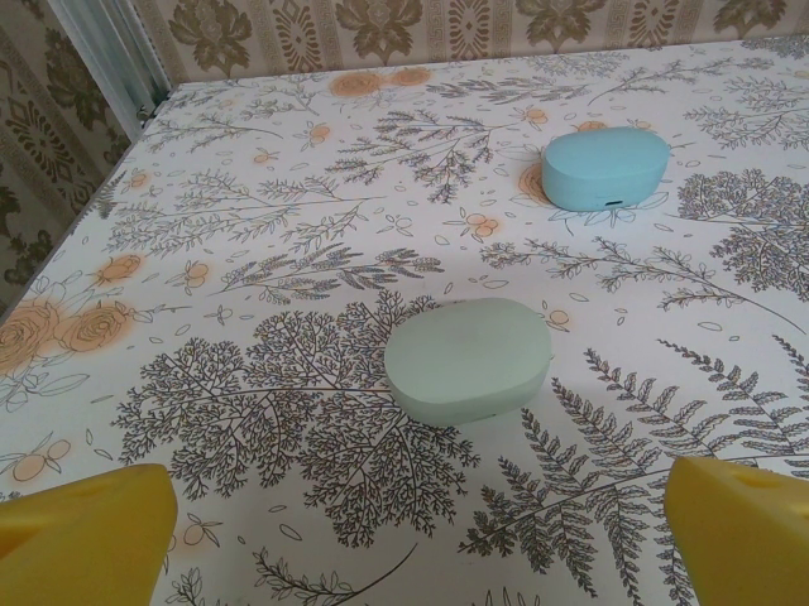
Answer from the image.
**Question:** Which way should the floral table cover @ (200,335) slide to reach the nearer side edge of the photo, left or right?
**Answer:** Left.

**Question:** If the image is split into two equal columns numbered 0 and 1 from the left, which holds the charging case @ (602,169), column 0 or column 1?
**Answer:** Column 1.

